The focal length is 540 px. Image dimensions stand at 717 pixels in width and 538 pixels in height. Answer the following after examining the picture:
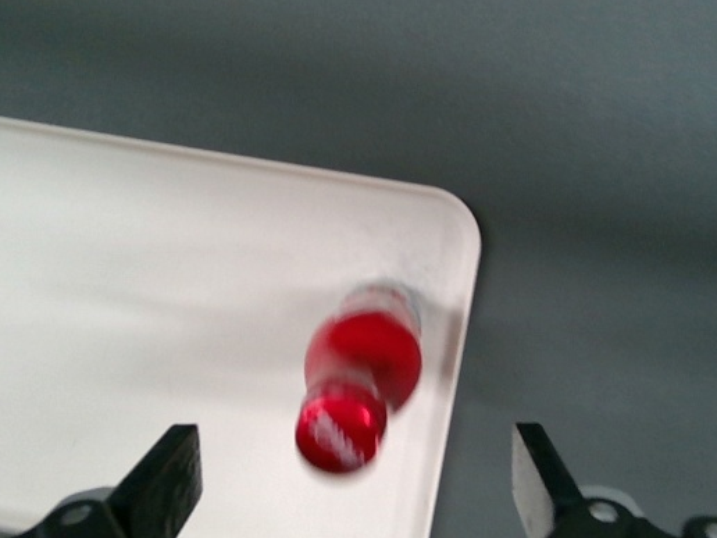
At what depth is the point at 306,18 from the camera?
33.2 cm

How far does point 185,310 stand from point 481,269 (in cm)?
19.4

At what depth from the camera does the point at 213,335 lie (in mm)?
356

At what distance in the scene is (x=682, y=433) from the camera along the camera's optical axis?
33.8cm

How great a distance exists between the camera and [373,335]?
0.223m

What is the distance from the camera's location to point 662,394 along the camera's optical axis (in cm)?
33.6

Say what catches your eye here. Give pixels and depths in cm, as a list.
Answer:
- tray (100, 305): 36.0 cm
- coke bottle (355, 384): 17.7 cm

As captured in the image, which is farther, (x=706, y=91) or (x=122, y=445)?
(x=122, y=445)

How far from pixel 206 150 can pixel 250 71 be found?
5.8cm

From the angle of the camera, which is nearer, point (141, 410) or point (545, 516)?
point (545, 516)

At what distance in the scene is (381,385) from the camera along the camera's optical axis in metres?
0.213

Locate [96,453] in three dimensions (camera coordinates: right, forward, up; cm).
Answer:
(-17.6, 37.1, -12.4)

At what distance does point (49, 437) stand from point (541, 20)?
42.1 cm

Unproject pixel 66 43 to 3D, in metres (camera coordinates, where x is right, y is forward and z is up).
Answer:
(-0.188, 0.346, 0.145)

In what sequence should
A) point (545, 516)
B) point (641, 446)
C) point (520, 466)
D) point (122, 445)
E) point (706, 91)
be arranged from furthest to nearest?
point (122, 445), point (641, 446), point (706, 91), point (520, 466), point (545, 516)

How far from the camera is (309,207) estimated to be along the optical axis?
34.2 cm

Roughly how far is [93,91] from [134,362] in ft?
0.585

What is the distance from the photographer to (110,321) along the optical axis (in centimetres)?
36.1
